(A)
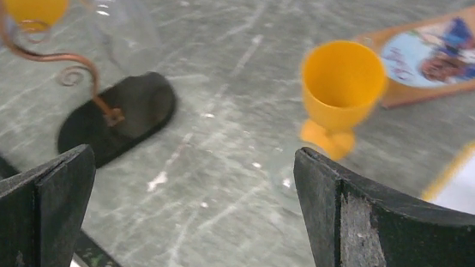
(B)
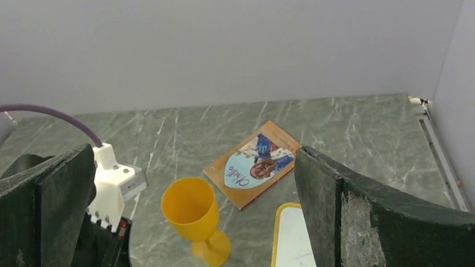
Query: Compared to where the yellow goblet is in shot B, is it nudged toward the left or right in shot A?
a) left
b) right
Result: b)
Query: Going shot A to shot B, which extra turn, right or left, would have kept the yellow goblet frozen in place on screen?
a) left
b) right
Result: a)
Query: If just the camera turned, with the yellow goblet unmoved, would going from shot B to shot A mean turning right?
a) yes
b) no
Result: b)
